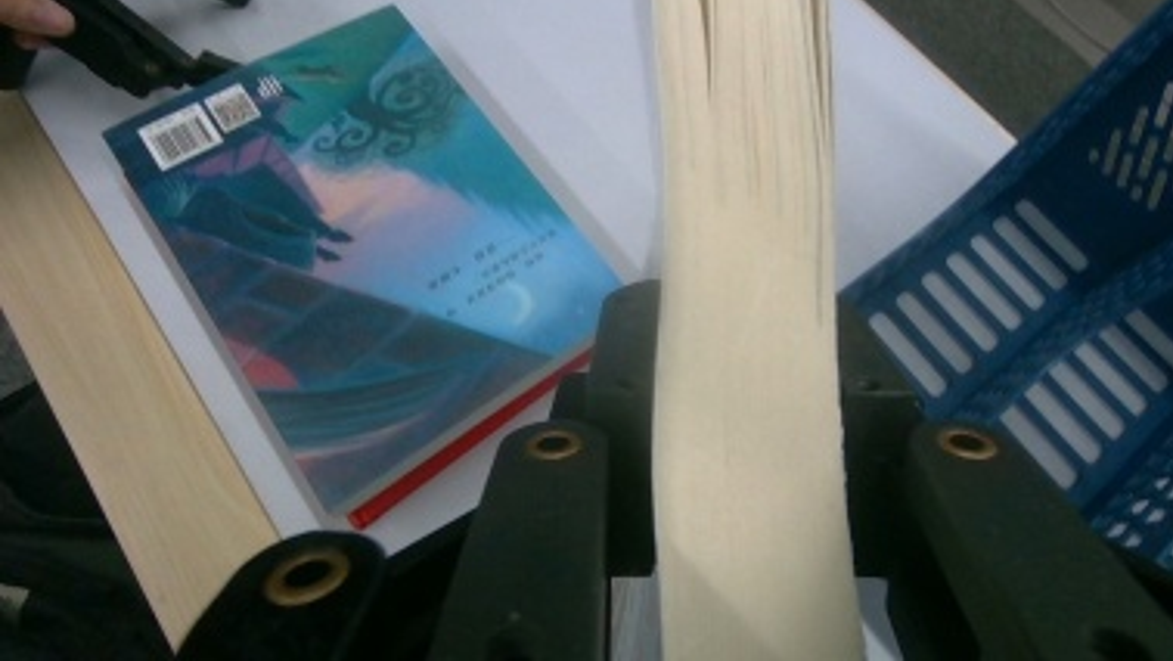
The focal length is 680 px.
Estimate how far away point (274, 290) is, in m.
0.322
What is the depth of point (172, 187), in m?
0.338
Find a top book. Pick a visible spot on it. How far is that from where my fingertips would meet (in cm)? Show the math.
Where the fingertips would meet: at (710, 328), depth ≈ 11.2 cm
Top book: at (398, 277), depth ≈ 33.0 cm
Forward = object depth − fingertip depth = 33.0 − 11.2 = 21.8 cm
Right of the fingertips ≈ -13.5 cm
Down from the fingertips ≈ -1.2 cm
Straight-line distance = √(forward² + right² + down²) = √(21.8² + (-13.5)² + (-1.2)²) = 25.7 cm
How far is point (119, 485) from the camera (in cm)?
33.6
